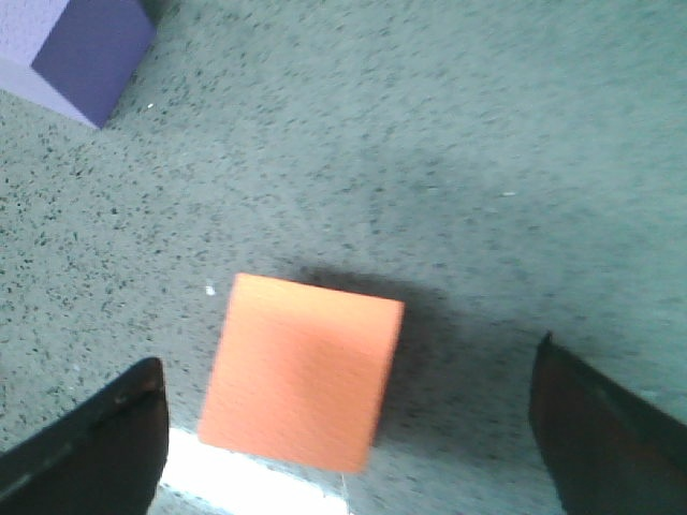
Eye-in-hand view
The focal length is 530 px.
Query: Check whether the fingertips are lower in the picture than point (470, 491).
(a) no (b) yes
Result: a
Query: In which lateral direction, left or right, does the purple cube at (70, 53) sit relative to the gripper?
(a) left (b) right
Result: a
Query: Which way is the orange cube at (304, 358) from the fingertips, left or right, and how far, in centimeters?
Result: 1.6 centimeters to the left
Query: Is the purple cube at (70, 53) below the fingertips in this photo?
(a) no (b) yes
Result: a
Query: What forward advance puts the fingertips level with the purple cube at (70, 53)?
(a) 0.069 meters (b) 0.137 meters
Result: b
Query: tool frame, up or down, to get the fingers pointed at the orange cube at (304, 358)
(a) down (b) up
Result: a
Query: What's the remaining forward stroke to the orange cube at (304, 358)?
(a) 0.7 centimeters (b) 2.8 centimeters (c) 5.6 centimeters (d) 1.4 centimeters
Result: c
